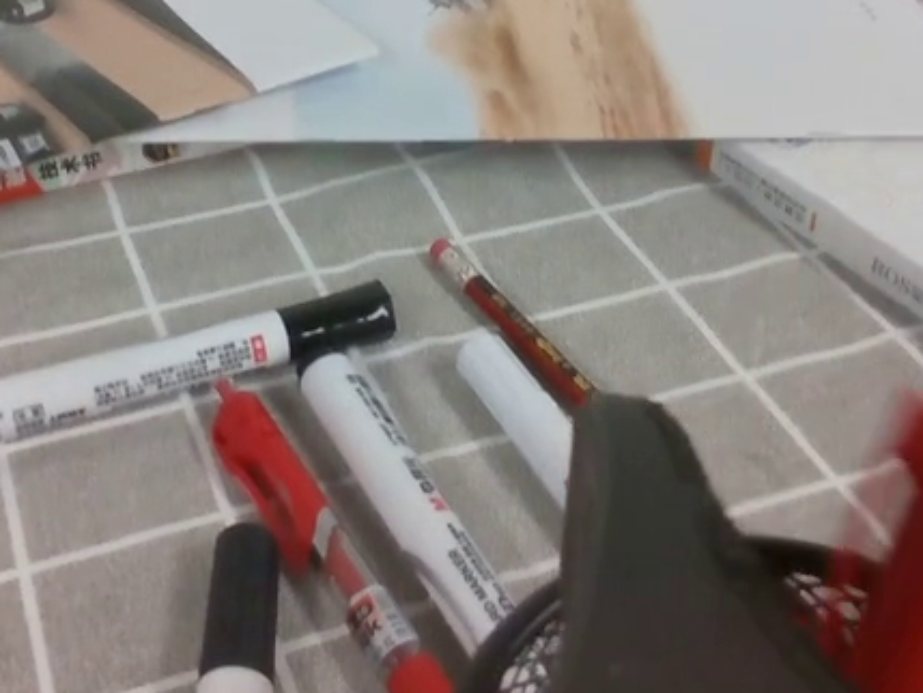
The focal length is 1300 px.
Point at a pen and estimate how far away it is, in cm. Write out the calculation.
Pixel: (250, 442)
Opposite edges: (295, 573), (347, 538)
Apparent size = √((347 - 295)² + (573 - 538)²) = 63 px
Real size ≈ 1.4 cm
Distance = focal length · real size / apparent size = 1300 · 1.4 / 63 = 28.9 cm
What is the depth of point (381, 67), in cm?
44.1
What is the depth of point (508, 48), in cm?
45.5
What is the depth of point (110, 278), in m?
0.381
